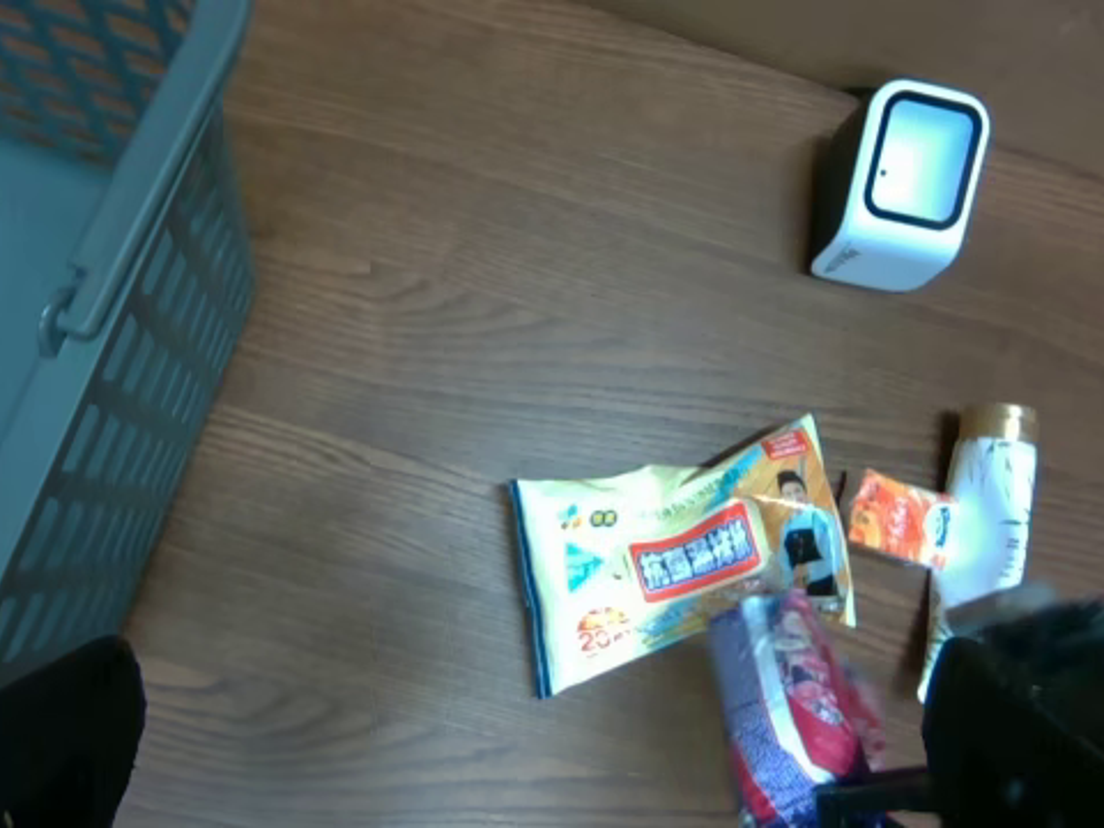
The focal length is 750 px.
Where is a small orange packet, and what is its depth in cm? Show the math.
Position in the image: (902, 516)
Edge pixels: (851, 503), (950, 535)
Size in the image = sqrt((950 - 851)^2 + (535 - 503)^2) = 104 px
Physical size ≈ 7.3 cm
Distance = focal length * physical size / size in the image = 750 * 7.3 / 104 = 52.6 cm
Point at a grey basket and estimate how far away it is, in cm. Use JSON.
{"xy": [19, 254], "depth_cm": 46.2}
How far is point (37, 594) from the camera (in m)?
0.27
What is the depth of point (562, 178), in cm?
55.0
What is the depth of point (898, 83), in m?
0.49
